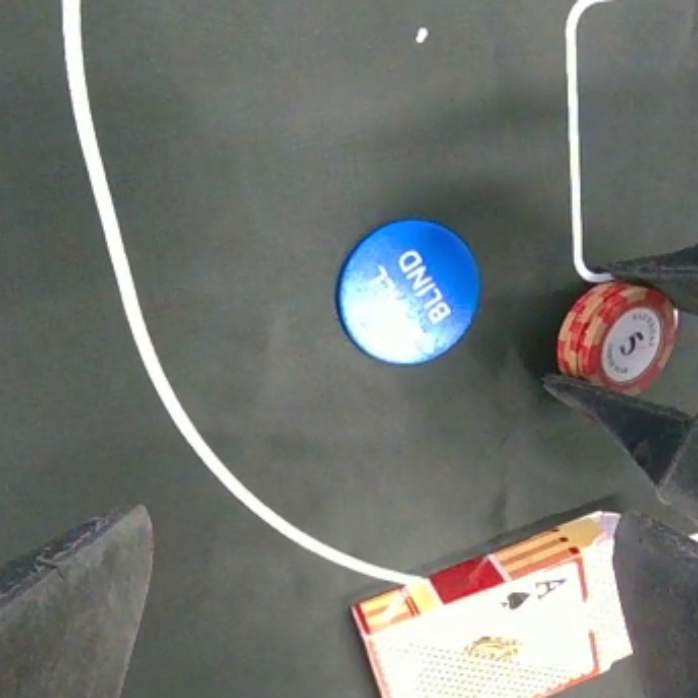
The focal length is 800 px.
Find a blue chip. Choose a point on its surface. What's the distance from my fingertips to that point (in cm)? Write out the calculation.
Where the fingertips would meet: pixel (380, 529), depth ≈ 14.9 cm
Blue chip: pixel (408, 283), depth ≈ 26.5 cm
Forward = object depth - fingertip depth = 26.5 - 14.9 = 11.6 cm
Right of the fingertips ≈ 0.8 cm
Down from the fingertips ≈ -6.8 cm
Total distance = √(forward² + right² + down²) = √(11.6² + 0.8² + (-6.8)²) = 13.5 cm
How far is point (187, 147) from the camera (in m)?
0.235
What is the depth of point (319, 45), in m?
0.234
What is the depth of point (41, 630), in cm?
10.3
